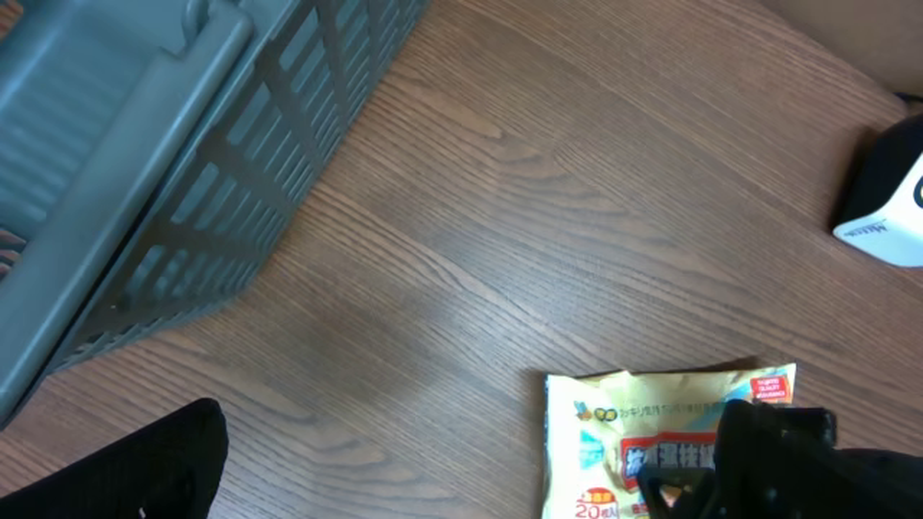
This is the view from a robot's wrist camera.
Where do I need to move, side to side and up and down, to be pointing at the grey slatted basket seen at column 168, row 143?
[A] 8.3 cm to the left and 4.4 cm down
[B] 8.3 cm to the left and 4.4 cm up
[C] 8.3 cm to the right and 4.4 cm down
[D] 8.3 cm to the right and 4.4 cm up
B
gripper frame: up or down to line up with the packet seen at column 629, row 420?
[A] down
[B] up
A
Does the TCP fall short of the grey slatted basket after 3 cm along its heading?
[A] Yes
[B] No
A
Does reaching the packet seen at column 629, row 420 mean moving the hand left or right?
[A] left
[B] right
B
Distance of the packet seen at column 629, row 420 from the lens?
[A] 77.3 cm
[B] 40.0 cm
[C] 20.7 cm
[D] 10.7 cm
B
